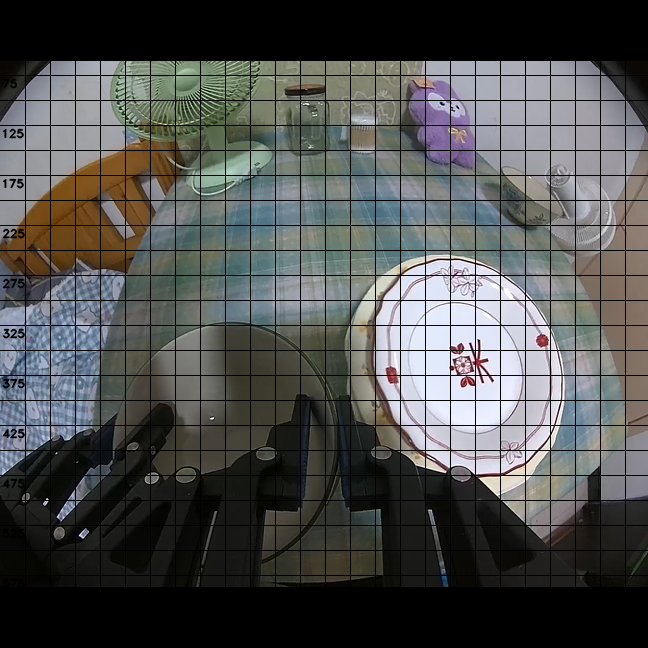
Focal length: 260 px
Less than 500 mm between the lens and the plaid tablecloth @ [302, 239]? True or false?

True.

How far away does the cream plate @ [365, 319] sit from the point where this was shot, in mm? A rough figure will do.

191

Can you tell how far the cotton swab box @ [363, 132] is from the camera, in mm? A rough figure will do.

376

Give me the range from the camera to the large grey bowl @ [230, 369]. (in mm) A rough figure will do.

146

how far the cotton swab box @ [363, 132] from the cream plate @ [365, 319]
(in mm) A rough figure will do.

397

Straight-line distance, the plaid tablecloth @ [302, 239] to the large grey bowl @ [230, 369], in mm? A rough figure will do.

194

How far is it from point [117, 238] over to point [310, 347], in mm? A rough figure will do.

786

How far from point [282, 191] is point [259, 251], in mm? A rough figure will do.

131

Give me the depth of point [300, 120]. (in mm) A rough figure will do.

340

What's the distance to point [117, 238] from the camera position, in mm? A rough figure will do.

584

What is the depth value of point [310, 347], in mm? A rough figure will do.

224

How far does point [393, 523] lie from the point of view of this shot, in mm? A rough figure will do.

47

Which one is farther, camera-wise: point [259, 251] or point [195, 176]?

point [195, 176]

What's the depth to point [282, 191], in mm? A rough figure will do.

347

